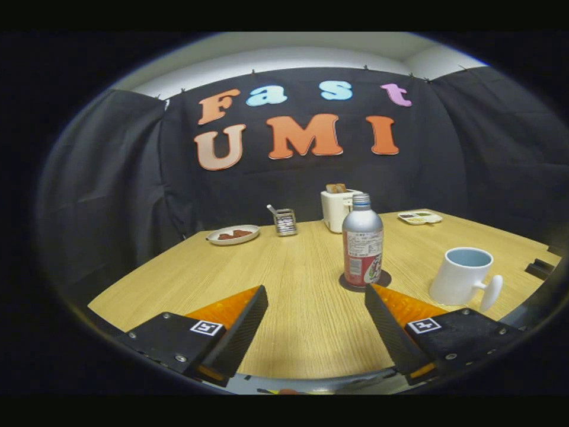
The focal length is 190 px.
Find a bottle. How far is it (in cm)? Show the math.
Pixel: (363, 240)
Opposite edges: (343, 239), (383, 239)
Size in the image = 383 - 343 = 40 px
Real size: about 5.9 cm
Distance = focal length * real size / size in the image = 190 * 5.9 / 40 = 28.0 cm
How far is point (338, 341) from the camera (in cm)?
18.1
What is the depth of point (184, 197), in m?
0.823
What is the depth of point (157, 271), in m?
0.401
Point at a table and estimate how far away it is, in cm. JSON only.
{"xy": [293, 284], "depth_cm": 32.9}
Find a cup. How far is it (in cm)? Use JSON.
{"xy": [462, 276], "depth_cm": 16.8}
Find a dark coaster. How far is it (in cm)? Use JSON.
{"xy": [385, 280], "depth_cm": 29.7}
